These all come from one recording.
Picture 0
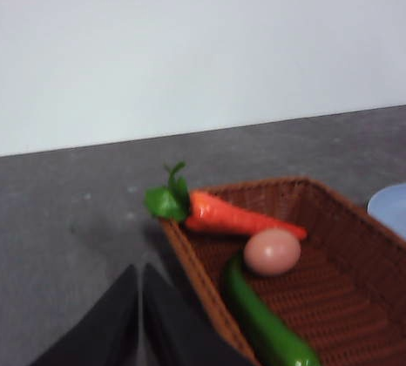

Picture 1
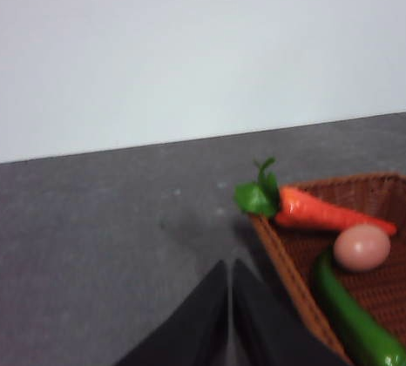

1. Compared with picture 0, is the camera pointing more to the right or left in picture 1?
left
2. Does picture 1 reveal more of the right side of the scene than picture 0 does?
no
